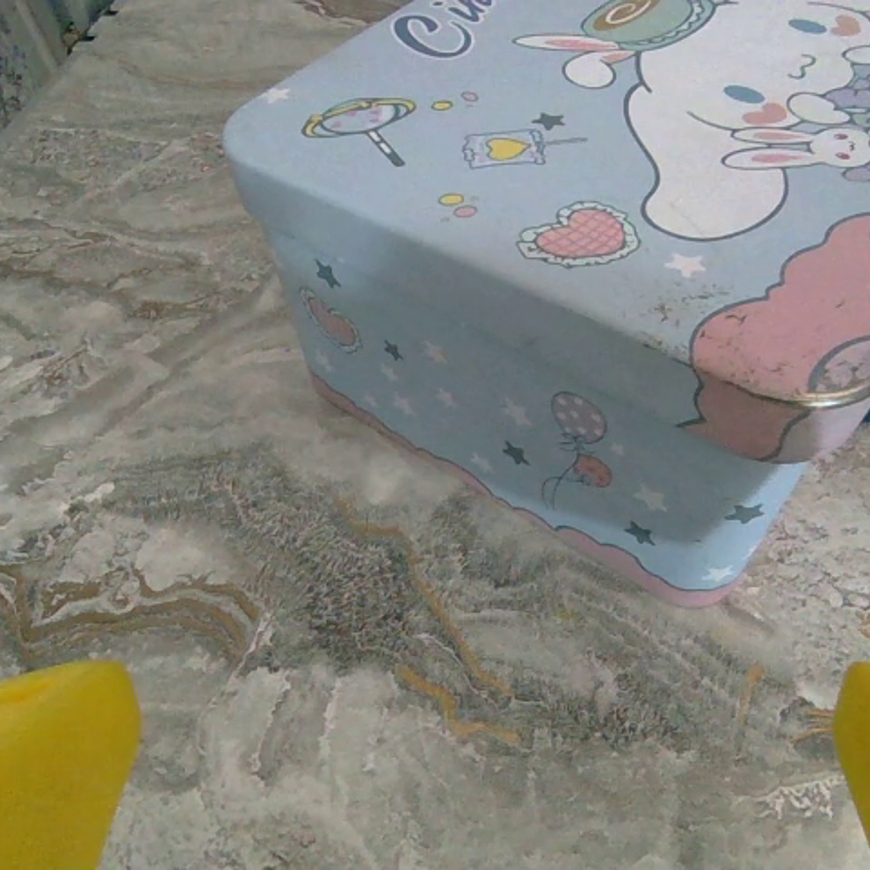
### Say whether the closed pale-blue cartoon tin at x=609, y=309 is less than 10 centimetres from the pincer tips.
Yes

